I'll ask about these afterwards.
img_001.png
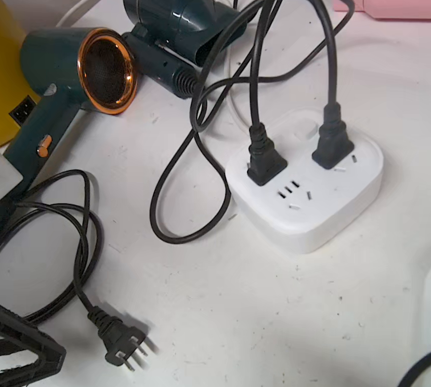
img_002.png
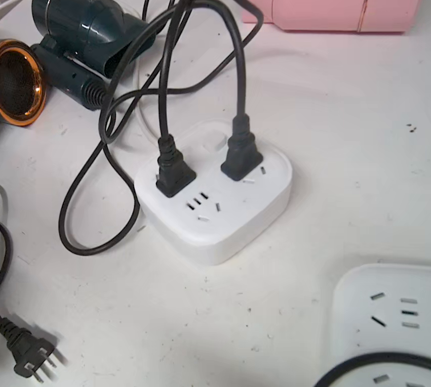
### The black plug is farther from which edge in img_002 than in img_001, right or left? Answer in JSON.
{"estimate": "right"}

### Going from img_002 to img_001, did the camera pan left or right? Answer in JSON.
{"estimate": "left"}

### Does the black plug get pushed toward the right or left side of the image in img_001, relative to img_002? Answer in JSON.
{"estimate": "right"}

